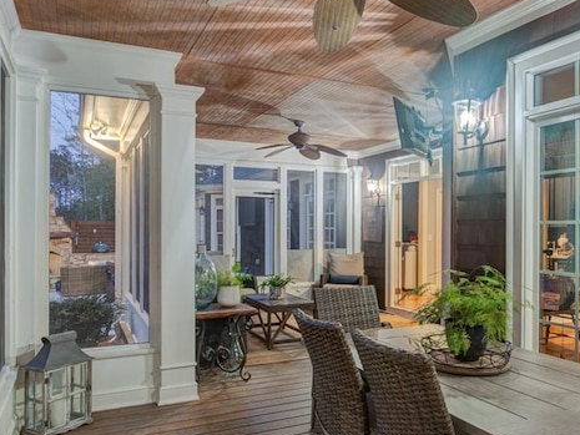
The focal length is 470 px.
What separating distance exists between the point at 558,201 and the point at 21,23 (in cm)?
386

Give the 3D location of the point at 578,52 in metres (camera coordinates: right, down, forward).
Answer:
(1.77, -1.01, 2.79)

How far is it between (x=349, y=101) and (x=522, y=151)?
8.09ft

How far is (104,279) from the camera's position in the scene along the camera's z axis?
3.94 m

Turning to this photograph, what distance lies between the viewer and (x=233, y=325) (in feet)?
14.8

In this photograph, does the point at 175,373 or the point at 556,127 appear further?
the point at 175,373

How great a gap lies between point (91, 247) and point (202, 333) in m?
1.25

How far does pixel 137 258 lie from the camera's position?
416 cm

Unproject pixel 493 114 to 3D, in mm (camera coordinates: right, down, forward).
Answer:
(1499, -763, 3400)

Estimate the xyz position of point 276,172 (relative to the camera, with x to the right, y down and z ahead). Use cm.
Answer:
(-23, -78, 837)

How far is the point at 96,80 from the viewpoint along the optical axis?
12.6 feet

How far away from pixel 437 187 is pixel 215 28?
585 cm

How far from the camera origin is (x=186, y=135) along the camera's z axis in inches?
158

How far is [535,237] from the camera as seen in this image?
315 cm

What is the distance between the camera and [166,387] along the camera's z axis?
387 centimetres

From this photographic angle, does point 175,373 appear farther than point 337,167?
No

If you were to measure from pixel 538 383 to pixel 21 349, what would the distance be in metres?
3.35

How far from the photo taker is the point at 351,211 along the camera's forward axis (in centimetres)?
865

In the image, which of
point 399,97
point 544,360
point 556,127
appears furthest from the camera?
point 399,97

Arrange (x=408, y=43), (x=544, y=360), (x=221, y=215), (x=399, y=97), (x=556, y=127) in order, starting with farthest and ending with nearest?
(x=221, y=215)
(x=399, y=97)
(x=408, y=43)
(x=556, y=127)
(x=544, y=360)

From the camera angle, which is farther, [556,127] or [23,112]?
[23,112]

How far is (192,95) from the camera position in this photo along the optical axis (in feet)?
13.1

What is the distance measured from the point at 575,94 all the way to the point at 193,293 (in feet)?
10.4
